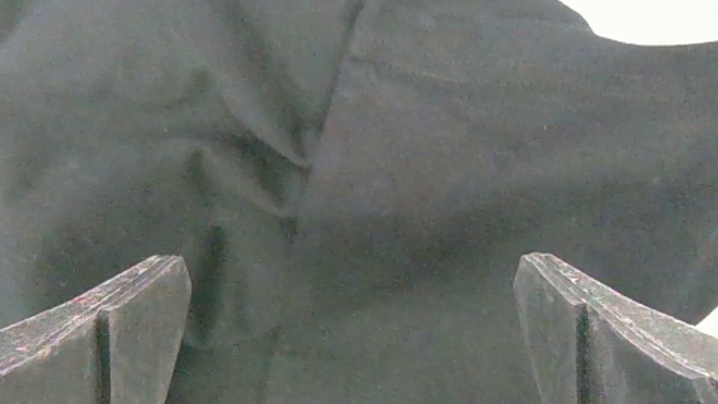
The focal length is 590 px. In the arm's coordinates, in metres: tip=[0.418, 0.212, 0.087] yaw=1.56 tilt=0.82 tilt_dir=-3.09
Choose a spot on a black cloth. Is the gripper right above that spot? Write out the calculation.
Black cloth: at (177, 44)
Going straight down, the gripper lands at: (369, 237)
Gap right in the picture ≈ -0.069 m
Gap up in the picture ≈ 0.070 m
Picture right, in the arm's axes = (cos(yaw), sin(yaw)) = (cos(1.56), sin(1.56)) = (0.011, 1.000)
Picture up, in the arm's axes = (-sin(yaw), cos(yaw)) = (-1.000, 0.011)
Move = gap right × picture right + gap up × picture up = -0.069 × (0.011, 1.000) + 0.070 × (-1.000, 0.011) = (-0.071, -0.068) m
New position = tip + move = (0.418, 0.212) + (-0.071, -0.068) = (0.347, 0.144) m
Distance to move = √((-0.071)² + (-0.068)²) = 0.098 m
Lined up (within 0.02 m)? 0.098 ≥ 0.02, so no
